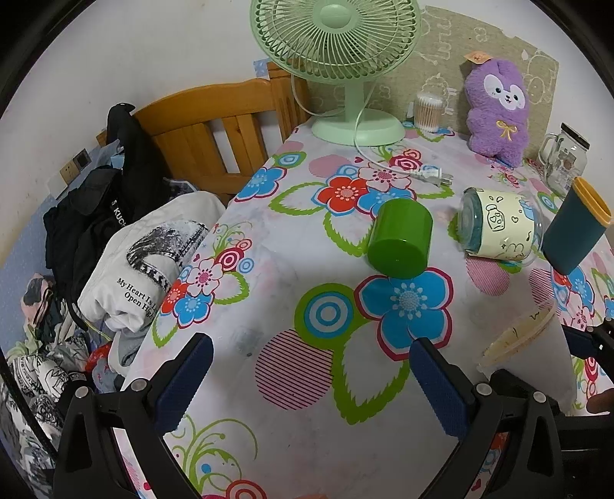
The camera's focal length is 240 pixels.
depth of pixel <120, 275> (centimetres) ... 30
d(pixel <336, 174>, pixel <288, 423>) (centimetres) ... 28
pixel <174, 143> depth (from camera) (centimetres) ... 59
